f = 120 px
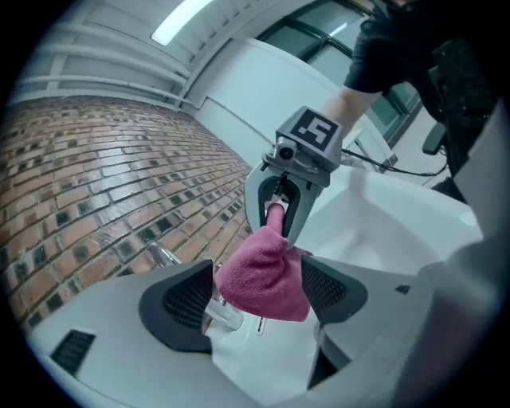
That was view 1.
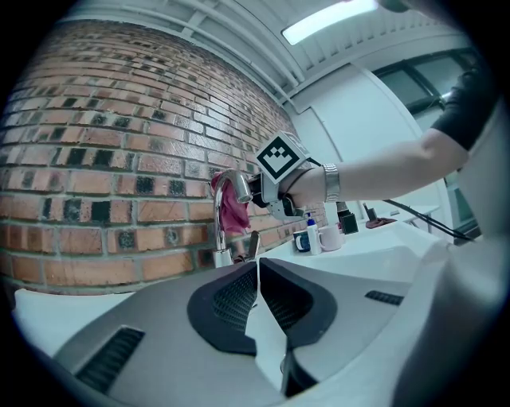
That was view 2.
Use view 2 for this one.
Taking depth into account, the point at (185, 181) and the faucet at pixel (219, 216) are 149 mm apart.
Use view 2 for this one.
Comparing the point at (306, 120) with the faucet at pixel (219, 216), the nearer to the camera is the faucet at pixel (219, 216).
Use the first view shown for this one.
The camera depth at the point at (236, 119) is 1320 mm.
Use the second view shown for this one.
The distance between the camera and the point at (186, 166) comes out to 312 mm.
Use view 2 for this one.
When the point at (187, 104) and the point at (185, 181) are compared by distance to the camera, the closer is the point at (185, 181).
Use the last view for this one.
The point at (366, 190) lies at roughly 155 mm from the camera.
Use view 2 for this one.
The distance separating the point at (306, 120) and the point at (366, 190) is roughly 1806 mm.
